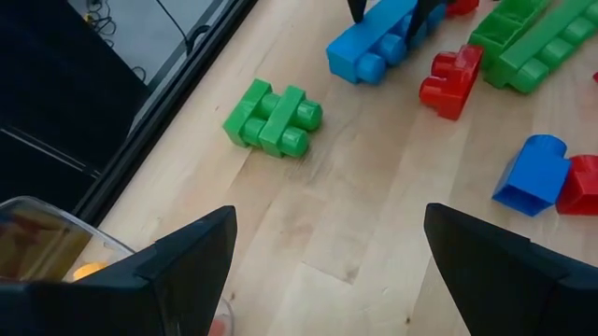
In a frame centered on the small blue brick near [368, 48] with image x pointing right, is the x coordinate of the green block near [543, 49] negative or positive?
positive
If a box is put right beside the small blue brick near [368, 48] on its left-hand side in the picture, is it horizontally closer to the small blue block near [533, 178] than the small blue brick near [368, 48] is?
no
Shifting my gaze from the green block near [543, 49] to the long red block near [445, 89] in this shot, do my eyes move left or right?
left
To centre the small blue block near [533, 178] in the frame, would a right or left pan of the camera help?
right
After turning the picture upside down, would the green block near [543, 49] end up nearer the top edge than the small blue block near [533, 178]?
no
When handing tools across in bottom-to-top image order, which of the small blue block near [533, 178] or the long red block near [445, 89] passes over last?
the long red block
